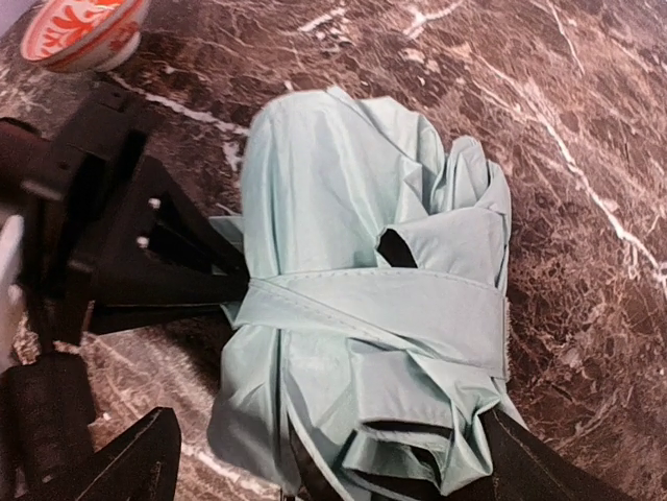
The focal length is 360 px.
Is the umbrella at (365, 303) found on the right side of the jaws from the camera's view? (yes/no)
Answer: yes
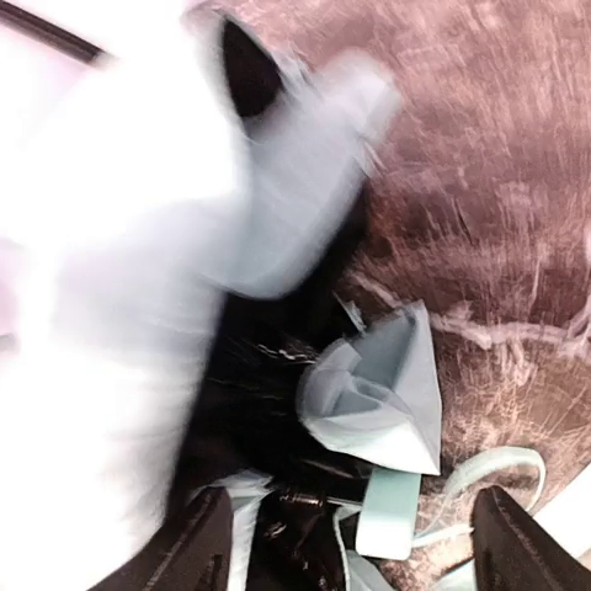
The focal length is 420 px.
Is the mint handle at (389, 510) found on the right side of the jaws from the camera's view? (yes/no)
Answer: yes
